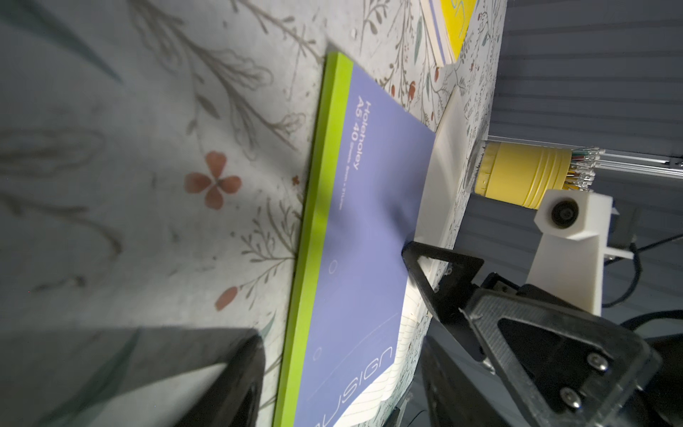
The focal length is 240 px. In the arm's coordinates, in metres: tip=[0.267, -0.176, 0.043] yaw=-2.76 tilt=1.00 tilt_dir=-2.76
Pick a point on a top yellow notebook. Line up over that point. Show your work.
Top yellow notebook: pixel (446, 43)
Spot straight below the gripper: (297, 320)
Offset right in the picture ≈ 0.150 m
Offset up in the picture ≈ 0.111 m
Picture right, in the arm's axes = (cos(yaw), sin(yaw)) = (cos(-2.76), sin(-2.76)) = (-0.928, -0.372)
Picture up, in the arm's axes = (-sin(yaw), cos(yaw)) = (0.372, -0.928)
Move = offset right × picture right + offset up × picture up = 0.150 × (-0.928, -0.372) + 0.111 × (0.372, -0.928) = (-0.098, -0.159) m
Target = tip + move = (0.267, -0.176) + (-0.098, -0.159) = (0.169, -0.335) m
Length of the move = √((-0.098)² + (-0.159)²) = 0.187 m
Lined up before moving (within 0.02 m)? 0.187 ≥ 0.02, so no
